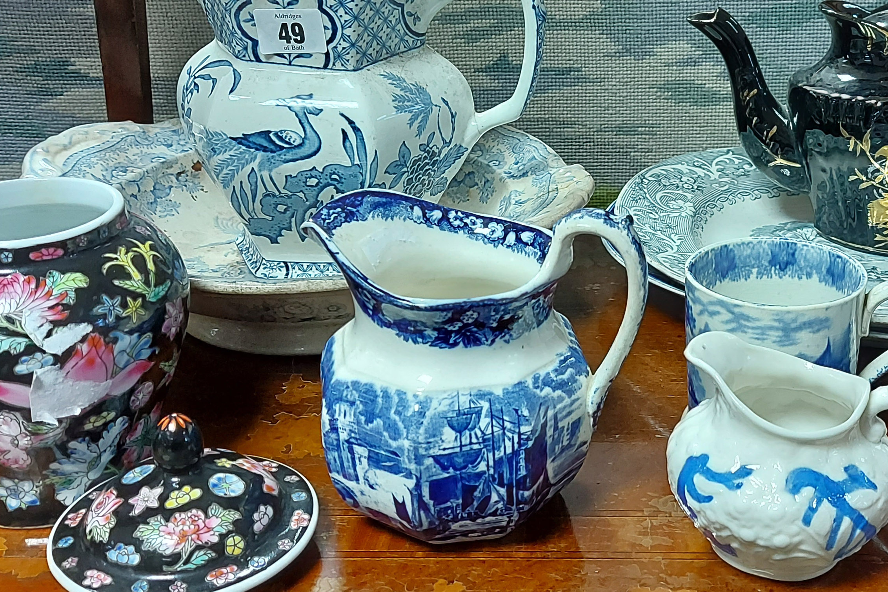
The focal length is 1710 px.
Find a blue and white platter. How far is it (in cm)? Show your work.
Pixel: (221, 232)
Edges: (29, 174), (588, 198)
Size in pixels = √((588 - 29)² + (198 - 174)²) = 560 px
Actual size ≈ 32.1 cm
Depth = focal length · actual size / size in pixels = 1710 · 32.1 / 560 = 98.0 cm
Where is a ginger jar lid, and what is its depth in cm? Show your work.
Pixel: (183, 526)
Edges: (48, 565), (315, 494)
Size in pixels = √((315 - 48)² + (565 - 494)²) = 276 px
Actual size ≈ 12.3 cm
Depth = focal length · actual size / size in pixels = 1710 · 12.3 / 276 = 76.2 cm
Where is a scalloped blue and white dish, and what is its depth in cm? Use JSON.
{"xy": [786, 212], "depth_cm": 106.0}
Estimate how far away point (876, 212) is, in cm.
96.1
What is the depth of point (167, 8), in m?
1.078
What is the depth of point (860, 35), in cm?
94.0
